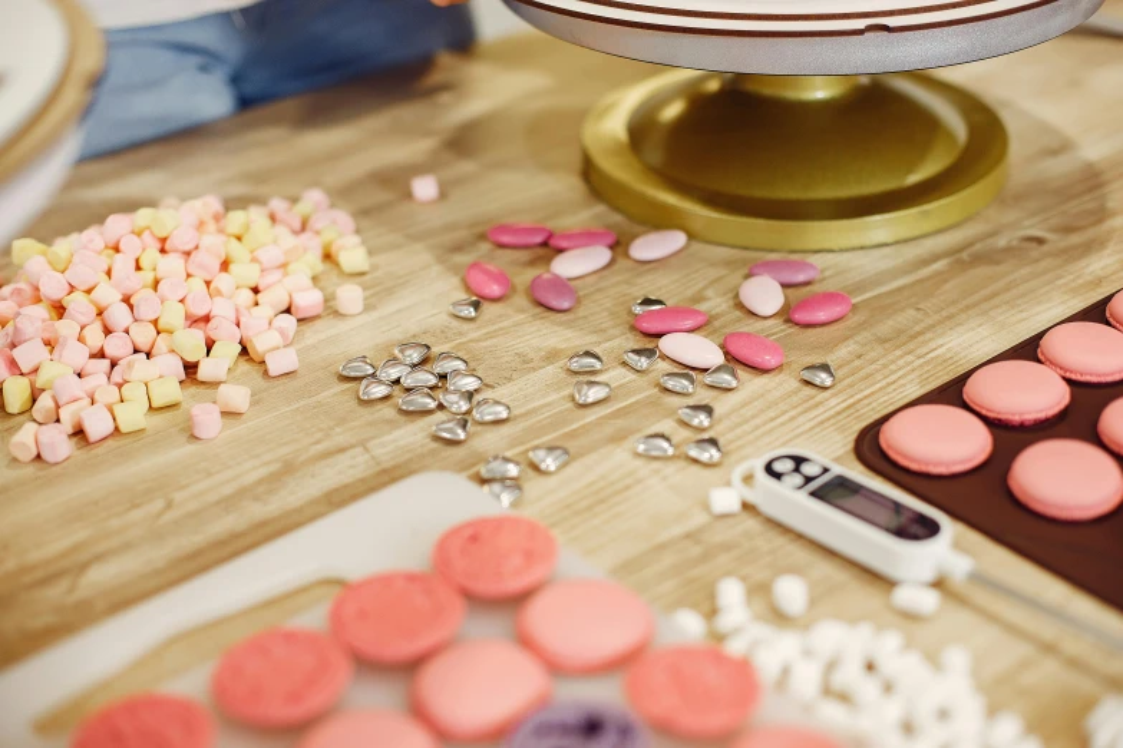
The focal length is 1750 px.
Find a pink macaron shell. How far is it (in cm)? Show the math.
Pixel: (935, 440)
Edge pixels: (878, 436), (993, 444)
Size in the image = sqrt((993 - 878)**2 + (444 - 436)**2) = 115 px
Physical size ~ 4.0 cm
Distance = focal length * physical size / size in the image = 1750 * 4.0 / 115 = 60.9 cm
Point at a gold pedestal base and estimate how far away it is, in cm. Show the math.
Pixel: (796, 156)
Edge pixels: (587, 154), (1006, 159)
Size in the image = sqrt((1006 - 587)**2 + (159 - 154)**2) = 419 px
Physical size ~ 18.5 cm
Distance = focal length * physical size / size in the image = 1750 * 18.5 / 419 = 77.3 cm
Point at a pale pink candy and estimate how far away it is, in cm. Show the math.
Pixel: (690, 350)
Edge pixels: (659, 341), (725, 358)
Size in the image = sqrt((725 - 659)**2 + (358 - 341)**2) = 68 px
Physical size ~ 2.6 cm
Distance = focal length * physical size / size in the image = 1750 * 2.6 / 68 = 66.9 cm
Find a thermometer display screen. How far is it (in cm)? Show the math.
Pixel: (877, 509)
Edge pixels: (819, 486), (935, 533)
Size in the image = sqrt((935 - 819)**2 + (533 - 486)**2) = 125 px
Physical size ~ 4.2 cm
Distance = focal length * physical size / size in the image = 1750 * 4.2 / 125 = 58.8 cm
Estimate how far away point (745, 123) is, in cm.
78.4
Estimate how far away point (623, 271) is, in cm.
74.9
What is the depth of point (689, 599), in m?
0.574
